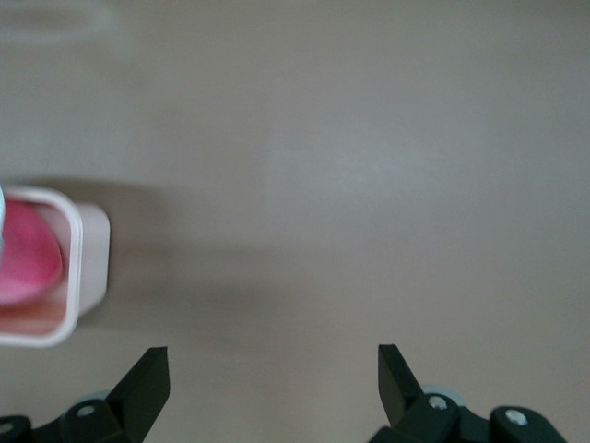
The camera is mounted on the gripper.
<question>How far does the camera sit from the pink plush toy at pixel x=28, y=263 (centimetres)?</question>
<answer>56.2</answer>
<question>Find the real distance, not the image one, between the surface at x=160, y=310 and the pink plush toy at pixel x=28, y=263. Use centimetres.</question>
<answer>22.9</answer>
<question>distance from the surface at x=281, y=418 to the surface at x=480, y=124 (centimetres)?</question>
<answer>66.5</answer>
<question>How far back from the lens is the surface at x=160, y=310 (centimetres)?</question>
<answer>67.9</answer>
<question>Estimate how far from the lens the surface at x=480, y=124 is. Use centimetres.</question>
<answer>63.5</answer>
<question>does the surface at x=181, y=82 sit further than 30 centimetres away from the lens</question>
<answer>yes</answer>
